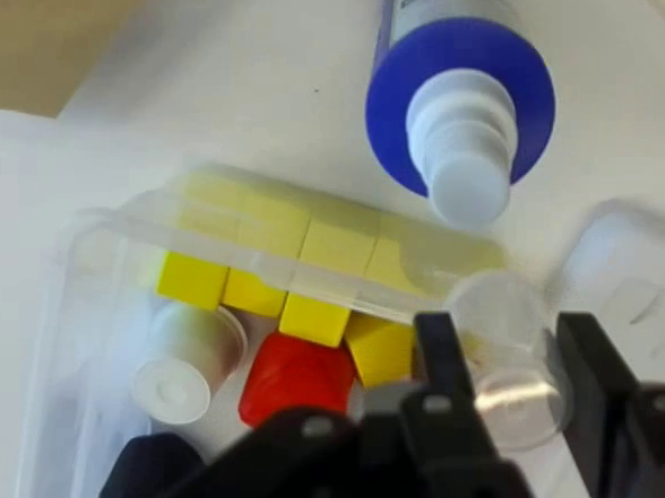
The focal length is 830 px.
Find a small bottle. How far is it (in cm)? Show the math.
Position in the image: (463, 95)
Edges: (373, 73), (555, 106)
Apparent span = √((555 - 373)² + (106 - 73)²) = 185 px
True span ≈ 4.9 cm
Depth = focal length · true span / apparent span = 830 · 4.9 / 185 = 22.0 cm
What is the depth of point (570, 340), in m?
0.154
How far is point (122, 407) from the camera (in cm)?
44.9
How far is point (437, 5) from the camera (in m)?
0.234
